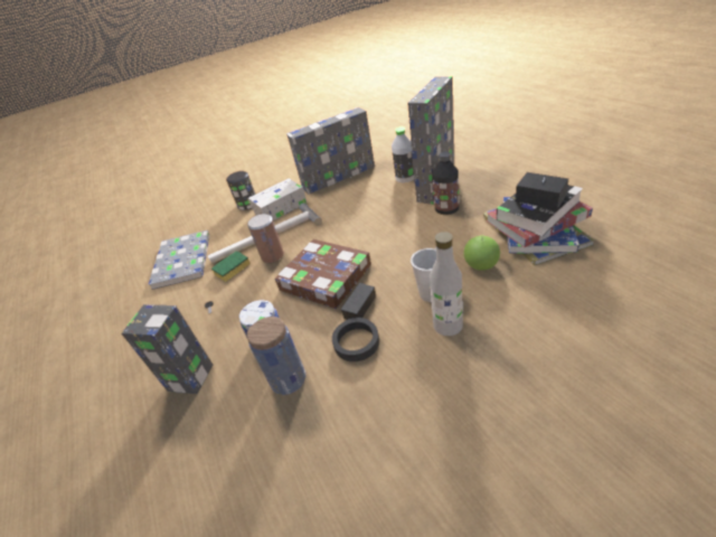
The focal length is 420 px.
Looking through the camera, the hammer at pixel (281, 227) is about 4 feet away.
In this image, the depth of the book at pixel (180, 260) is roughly 4 feet.
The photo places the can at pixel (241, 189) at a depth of 4 feet.
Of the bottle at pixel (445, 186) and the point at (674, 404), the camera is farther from the bottle at pixel (445, 186).
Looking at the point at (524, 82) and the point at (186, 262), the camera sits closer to the point at (186, 262).
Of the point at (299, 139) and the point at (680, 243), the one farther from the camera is the point at (299, 139).
